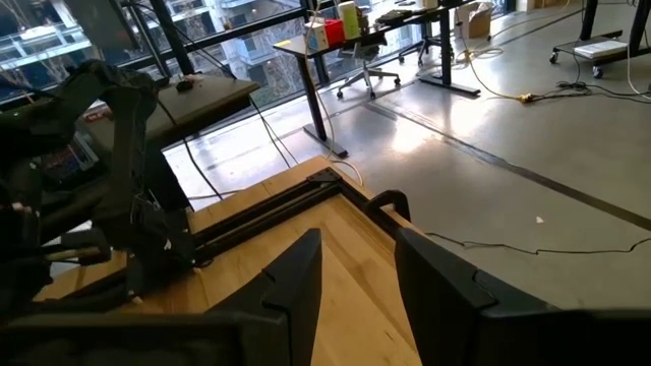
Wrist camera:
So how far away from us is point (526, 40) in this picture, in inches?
That's 146.7 in.

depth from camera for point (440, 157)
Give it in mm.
2243 mm, roughly.

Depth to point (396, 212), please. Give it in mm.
Depth: 594 mm.

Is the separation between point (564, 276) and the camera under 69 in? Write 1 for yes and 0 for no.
1

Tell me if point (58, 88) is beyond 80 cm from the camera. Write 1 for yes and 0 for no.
0

